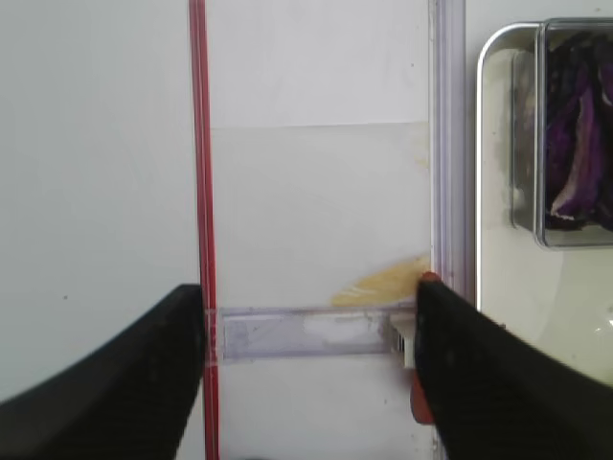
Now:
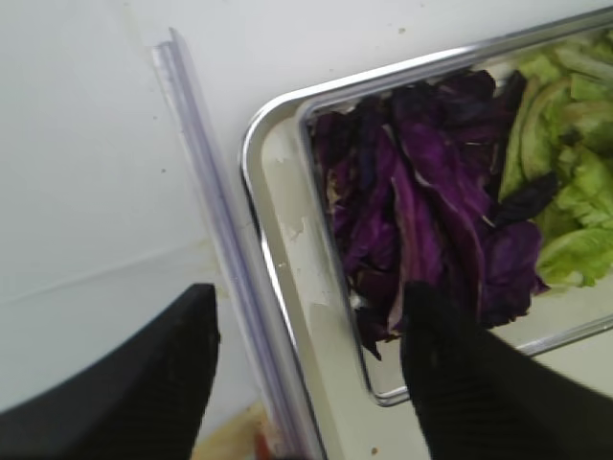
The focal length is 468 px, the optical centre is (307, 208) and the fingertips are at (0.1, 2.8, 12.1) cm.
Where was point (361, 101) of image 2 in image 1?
[578, 33]
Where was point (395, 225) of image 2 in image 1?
[572, 135]
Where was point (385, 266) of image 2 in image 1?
[559, 164]
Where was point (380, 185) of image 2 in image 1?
[573, 99]
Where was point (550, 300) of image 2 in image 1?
out of view
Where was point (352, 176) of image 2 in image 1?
[553, 89]
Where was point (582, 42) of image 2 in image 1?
out of view
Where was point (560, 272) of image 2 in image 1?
out of view
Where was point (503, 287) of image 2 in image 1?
out of view
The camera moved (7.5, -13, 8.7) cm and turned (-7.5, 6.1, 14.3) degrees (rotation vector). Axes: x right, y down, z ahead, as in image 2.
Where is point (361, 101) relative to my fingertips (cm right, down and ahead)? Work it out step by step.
Match in image 1: (578, 33)
Lens distortion: small
With the camera's turn undone = (578, 33) rotated by (7.5, -6.1, -14.3) degrees = (472, -87)
Shift in y = -87 - 101 = -188 px
Pixels from centre = -87 - 208 = -295 px
Depth = (focal length · move down - pixels from centre · move ahead) / shift = (468 · (-13) - (-295) · 8.7) / (-188) = (-6084 - (-2566.5)) / (-188) = -3517.5 / (-188) = 18.7 cm
Right of the camera = (x - centre x) · depth / focal length = (361 - 307) · 18.7 / 468 = 2.2 cm
Down from the camera = (y - centre y) · depth / focal length = (101 - 208) · 18.7 / 468 = -4.3 cm
Offset = (right, down, depth) - fingertips = (2.2, -4.3, 18.7) - (0.1, 2.8, 12.1) = (2.1, -7.1, 6.6) cm
Is that point where the fingertips would close? no
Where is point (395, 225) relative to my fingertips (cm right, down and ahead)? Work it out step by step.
Match in image 1: (572, 135)
Lens distortion: small
With the camera's turn undone = (572, 135) rotated by (7.5, -6.1, -14.3) degrees = (486, 19)
Shift in y = 19 - 225 = -206 px
Pixels from centre = 19 - 208 = -189 px
Depth = (focal length · move down - pixels from centre · move ahead) / shift = (468 · (-13) - (-189) · 8.7) / (-206) = (-6084 - (-1644.3)) / (-206) = -4439.7 / (-206) = 21.6 cm
Right of the camera = (x - centre x) · depth / focal length = (395 - 307) · 21.6 / 468 = 4.1 cm
Down from the camera = (y - centre y) · depth / focal length = (225 - 208) · 21.6 / 468 = 0.8 cm
Offset = (right, down, depth) - fingertips = (4.1, 0.8, 21.6) - (0.1, 2.8, 12.1) = (4.0, -2.0, 9.5) cm
Is that point where the fingertips would close? no
